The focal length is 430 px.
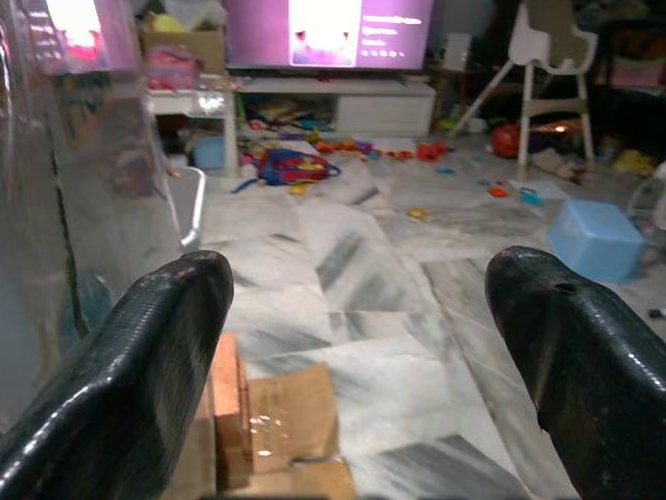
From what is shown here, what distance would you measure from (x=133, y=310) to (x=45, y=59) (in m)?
0.204

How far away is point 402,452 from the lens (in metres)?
0.937

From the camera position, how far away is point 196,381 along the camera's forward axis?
82mm

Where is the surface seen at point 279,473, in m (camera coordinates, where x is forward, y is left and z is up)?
(0.884, 0.111, -0.464)

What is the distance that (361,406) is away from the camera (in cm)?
102.5

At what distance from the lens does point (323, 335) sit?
3.931ft

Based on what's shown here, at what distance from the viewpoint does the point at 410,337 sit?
1.217 meters

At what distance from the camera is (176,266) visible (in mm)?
84

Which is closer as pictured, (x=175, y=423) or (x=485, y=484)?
(x=175, y=423)

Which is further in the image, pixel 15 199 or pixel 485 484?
pixel 485 484

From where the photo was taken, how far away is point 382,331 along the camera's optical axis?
4.032 feet

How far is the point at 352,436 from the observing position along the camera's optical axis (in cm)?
96.0

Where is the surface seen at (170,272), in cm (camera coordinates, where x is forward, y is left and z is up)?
(8.0, 3.0, -0.4)

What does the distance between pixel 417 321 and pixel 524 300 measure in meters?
1.219

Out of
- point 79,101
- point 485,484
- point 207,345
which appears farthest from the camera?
point 485,484

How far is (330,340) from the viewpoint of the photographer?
3.890ft

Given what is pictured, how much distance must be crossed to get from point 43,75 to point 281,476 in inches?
34.32

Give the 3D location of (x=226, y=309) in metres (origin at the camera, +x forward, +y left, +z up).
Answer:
(0.102, 0.025, -0.014)

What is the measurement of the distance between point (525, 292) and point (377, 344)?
44.67 inches

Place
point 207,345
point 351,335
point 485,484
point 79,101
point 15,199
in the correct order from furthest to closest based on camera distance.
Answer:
point 351,335 → point 485,484 → point 79,101 → point 15,199 → point 207,345

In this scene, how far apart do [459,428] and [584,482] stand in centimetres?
103.1

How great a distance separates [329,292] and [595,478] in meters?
1.289

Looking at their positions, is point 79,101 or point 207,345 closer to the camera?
point 207,345
